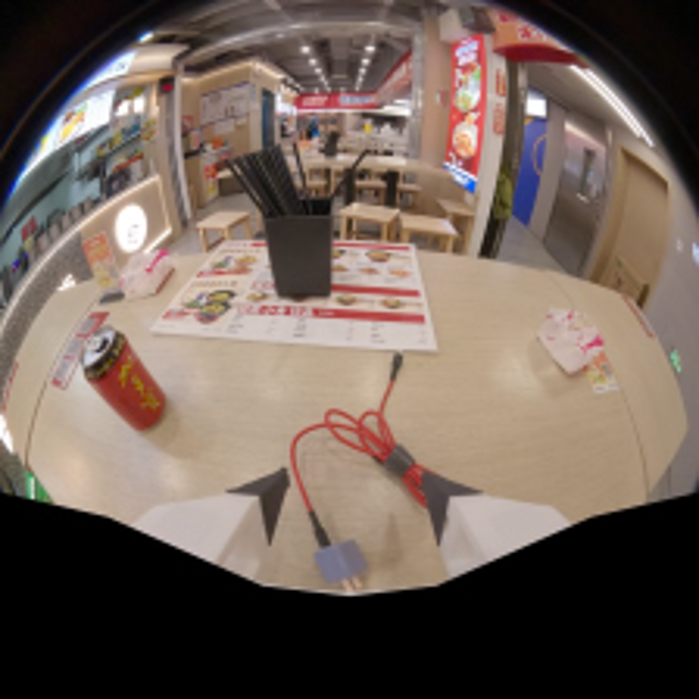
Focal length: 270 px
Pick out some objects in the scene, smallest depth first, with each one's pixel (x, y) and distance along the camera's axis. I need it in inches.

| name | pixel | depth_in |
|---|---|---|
| red charging cable | [354, 432] | 9.1 |
| pink white tissue pack | [569, 338] | 11.6 |
| black utensil holder | [298, 248] | 12.9 |
| pink white tissue pack | [145, 273] | 14.6 |
| paper menu | [376, 301] | 15.1 |
| wooden stool | [385, 219] | 56.6 |
| wooden stool | [223, 223] | 56.6 |
| wooden stool | [429, 226] | 58.2 |
| wooden stool | [457, 210] | 66.5 |
| wooden stool | [413, 191] | 92.1 |

